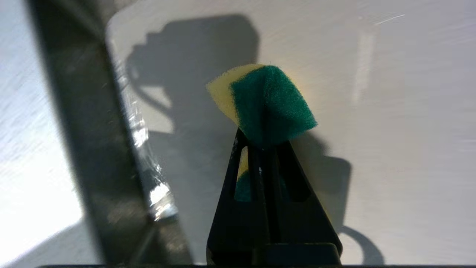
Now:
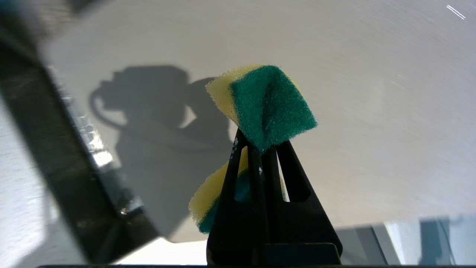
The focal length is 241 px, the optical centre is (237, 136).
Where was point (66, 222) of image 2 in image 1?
[96, 238]
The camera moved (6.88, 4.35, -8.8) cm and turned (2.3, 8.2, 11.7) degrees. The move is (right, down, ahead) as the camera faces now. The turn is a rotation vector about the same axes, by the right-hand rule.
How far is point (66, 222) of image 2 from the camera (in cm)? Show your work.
Same point in image 1: (96, 238)
Lens distortion: small
Without the rotation = (96, 238) rotated by (-2.3, -8.2, -11.7) degrees = (70, 294)
Shift in y = 294 - 222 = 72 px
Pixels from centre = 294 - 136 = 158 px
Depth = (focal length × move down - pixels from centre × move ahead) / shift = (241 × 4.35 - 158 × (-8.8)) / 72 = (1048.35 - (-1390.4)) / 72 = 2438.75 / 72 = 33.9 cm
